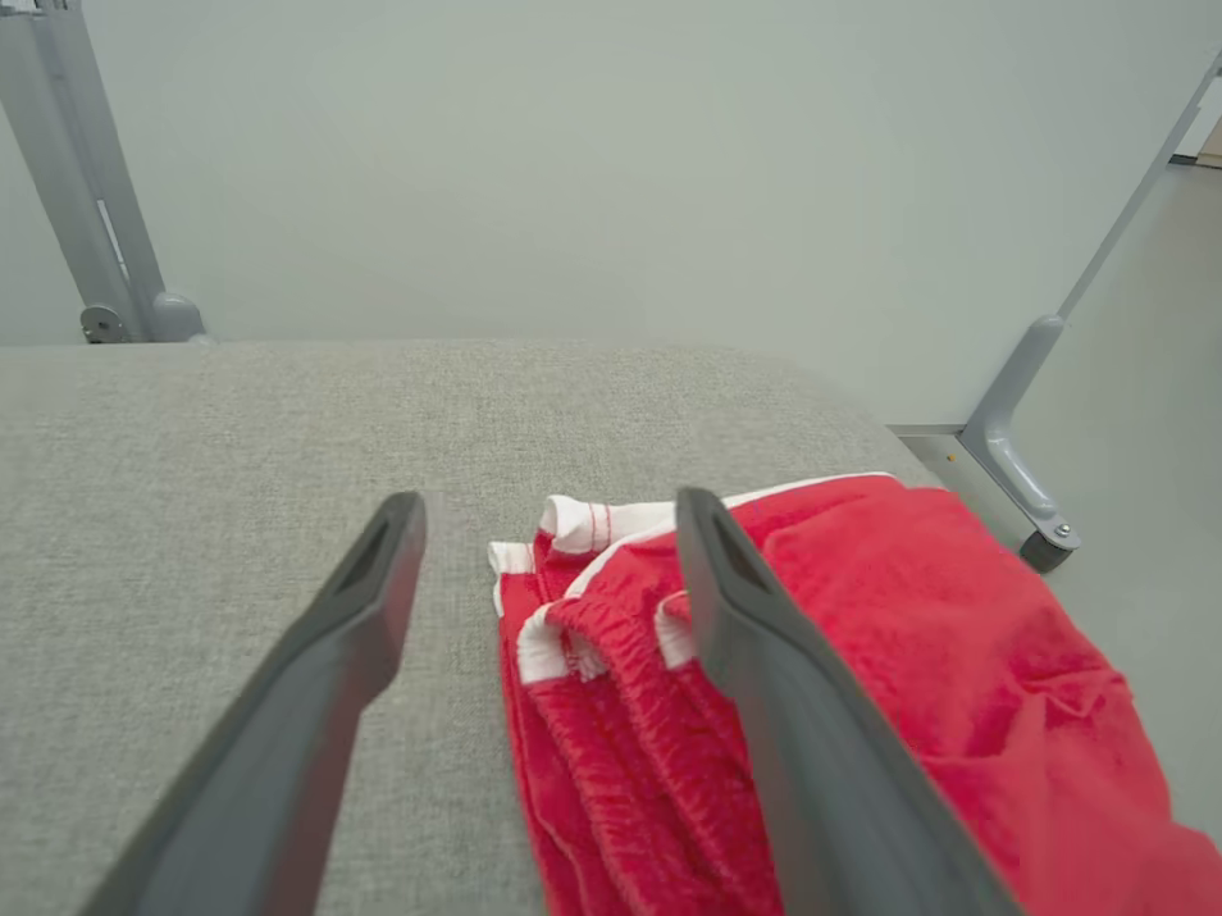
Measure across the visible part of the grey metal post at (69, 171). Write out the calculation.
Real size ≈ 7.8 cm
Edge pixels: (35, 185), (122, 152)
Size in the image = sqrt((122 - 35)^2 + (185 - 152)^2) = 93 px
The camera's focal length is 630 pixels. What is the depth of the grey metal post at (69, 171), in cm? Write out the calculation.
Distance from the camera = focal length * real size / size in the image = 630 * 7.8 / 93 = 52.8 cm
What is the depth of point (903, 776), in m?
0.06
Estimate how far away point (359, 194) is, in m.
0.54
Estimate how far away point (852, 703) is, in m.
0.07
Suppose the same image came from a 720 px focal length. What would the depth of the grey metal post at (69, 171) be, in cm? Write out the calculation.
Distance from the camera = focal length * real size / size in the image = 720 * 7.8 / 93 = 60.4 cm
